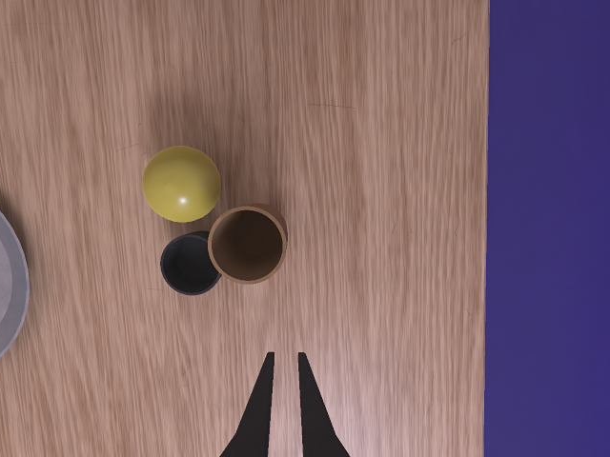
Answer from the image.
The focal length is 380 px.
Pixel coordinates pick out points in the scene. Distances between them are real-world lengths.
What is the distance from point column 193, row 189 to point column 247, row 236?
5.2 centimeters
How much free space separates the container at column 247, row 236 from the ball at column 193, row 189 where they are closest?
1.1 centimeters
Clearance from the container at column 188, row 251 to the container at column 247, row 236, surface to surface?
0.4 centimeters
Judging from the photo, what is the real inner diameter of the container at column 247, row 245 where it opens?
3.4 centimeters
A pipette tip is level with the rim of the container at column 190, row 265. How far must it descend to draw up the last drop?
2.1 centimeters
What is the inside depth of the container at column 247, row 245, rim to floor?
5.5 centimeters
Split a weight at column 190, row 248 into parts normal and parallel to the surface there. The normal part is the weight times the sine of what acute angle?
90°
